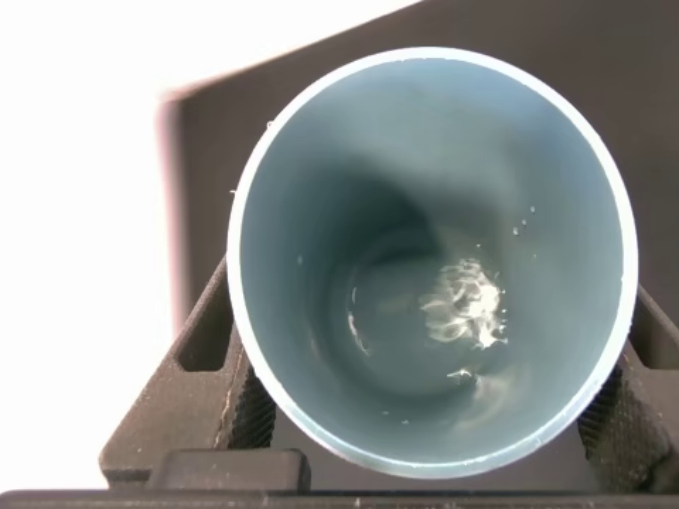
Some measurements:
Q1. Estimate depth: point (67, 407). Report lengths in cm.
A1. 35.5 cm

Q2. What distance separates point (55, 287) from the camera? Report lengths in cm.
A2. 37.3 cm

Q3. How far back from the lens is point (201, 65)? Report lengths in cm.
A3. 47.1 cm

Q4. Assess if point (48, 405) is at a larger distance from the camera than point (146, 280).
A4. nope

